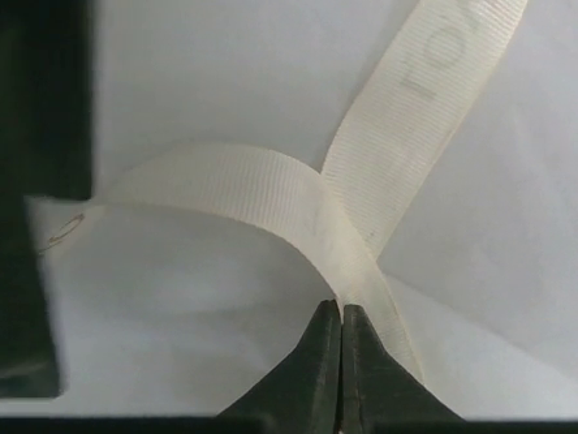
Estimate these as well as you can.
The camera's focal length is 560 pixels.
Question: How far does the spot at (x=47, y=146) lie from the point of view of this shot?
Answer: 11.0cm

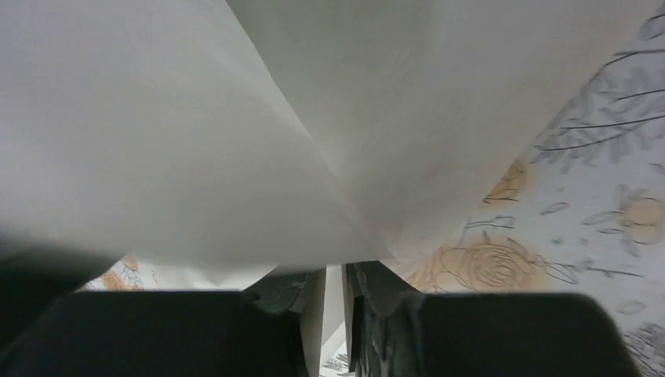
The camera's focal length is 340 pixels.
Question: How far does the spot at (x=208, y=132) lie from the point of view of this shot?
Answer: 15.5cm

